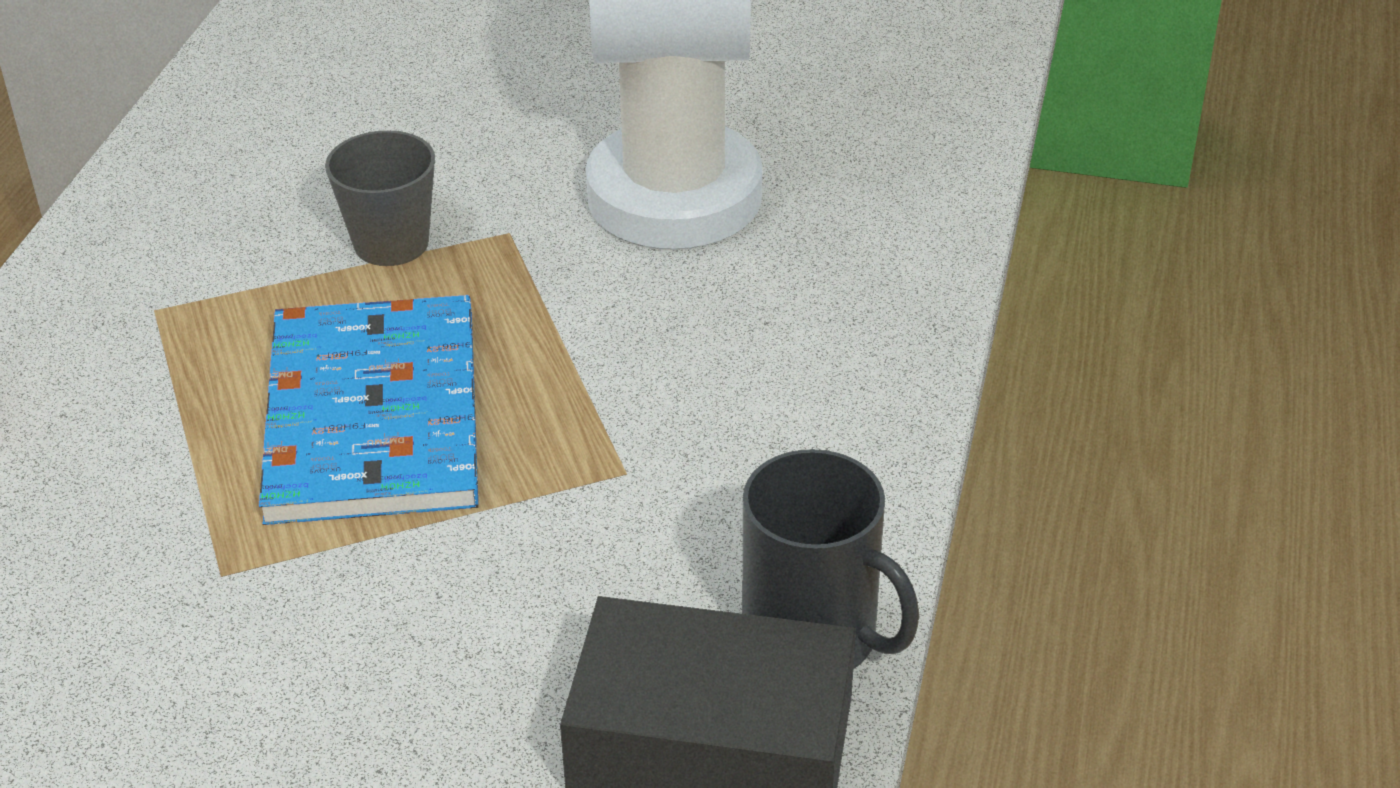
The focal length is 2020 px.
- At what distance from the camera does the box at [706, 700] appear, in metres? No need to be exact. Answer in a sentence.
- The box at [706, 700] lies at roughly 1.1 m from the camera.
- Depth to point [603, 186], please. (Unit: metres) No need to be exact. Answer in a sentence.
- Along the camera's viewing axis, point [603, 186] is 1.5 m out.
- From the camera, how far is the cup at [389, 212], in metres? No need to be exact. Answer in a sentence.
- From where the picture was taken, the cup at [389, 212] is about 1.5 m away.
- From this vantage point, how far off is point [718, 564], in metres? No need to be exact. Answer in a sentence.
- In this image, the depth of point [718, 564] is roughly 1.3 m.
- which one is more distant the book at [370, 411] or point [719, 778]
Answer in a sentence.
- Of the book at [370, 411] and point [719, 778], the more distant from the viewpoint is the book at [370, 411].
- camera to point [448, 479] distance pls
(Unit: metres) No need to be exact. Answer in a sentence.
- Point [448, 479] is at a depth of 1.3 m.
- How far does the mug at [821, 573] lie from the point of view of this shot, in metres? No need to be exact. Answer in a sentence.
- In camera coordinates, the mug at [821, 573] has a depth of 1.1 m.
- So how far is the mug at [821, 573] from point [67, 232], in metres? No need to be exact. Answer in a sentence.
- The distance separating the mug at [821, 573] and point [67, 232] is roughly 0.7 m.
